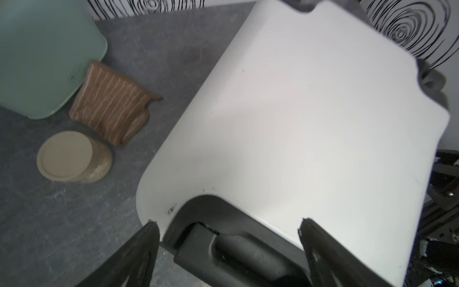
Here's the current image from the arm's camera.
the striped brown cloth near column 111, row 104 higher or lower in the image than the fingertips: higher
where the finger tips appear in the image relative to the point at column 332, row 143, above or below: below
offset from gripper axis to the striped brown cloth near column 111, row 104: left: 9.9 inches, up: 0.2 inches
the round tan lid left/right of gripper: left
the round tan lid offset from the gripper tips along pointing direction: 6.5 inches
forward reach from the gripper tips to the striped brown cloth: 11.1 inches
